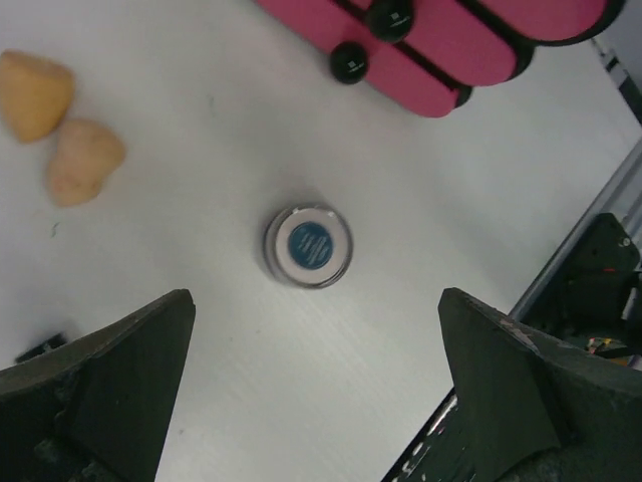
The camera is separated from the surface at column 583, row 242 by 0.43 metres.
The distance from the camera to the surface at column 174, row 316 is 0.13 metres.
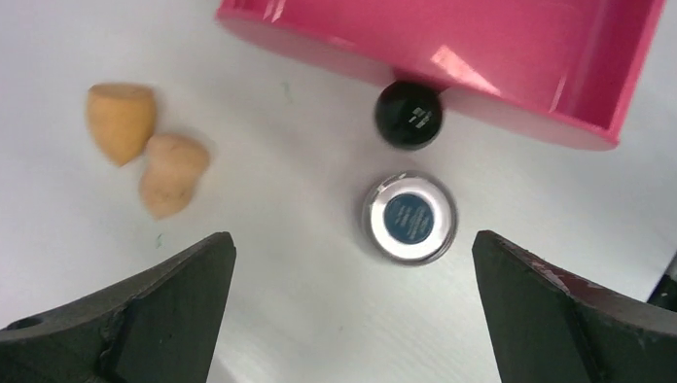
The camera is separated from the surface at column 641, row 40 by 0.17 metres.
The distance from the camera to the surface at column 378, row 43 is 0.19 metres.
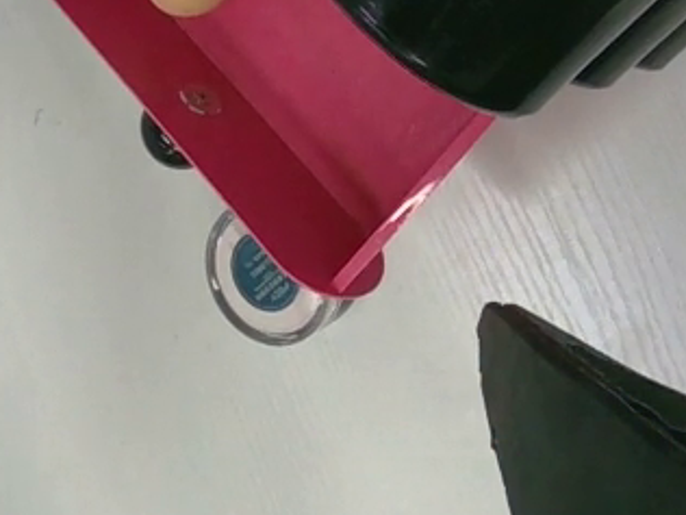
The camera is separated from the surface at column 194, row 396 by 0.47 metres.
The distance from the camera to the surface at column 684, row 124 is 0.33 metres.
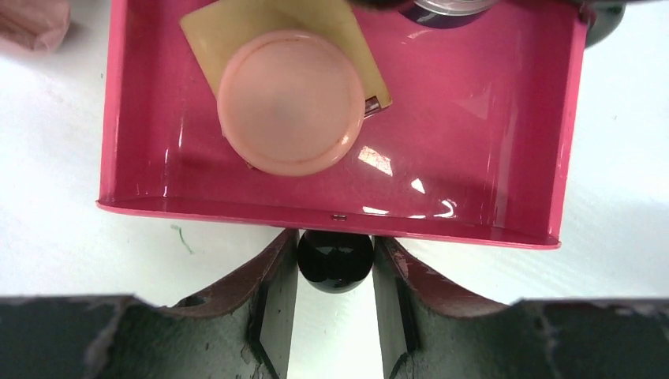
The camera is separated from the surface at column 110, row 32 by 0.12 metres.
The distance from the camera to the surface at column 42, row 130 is 0.16 metres.
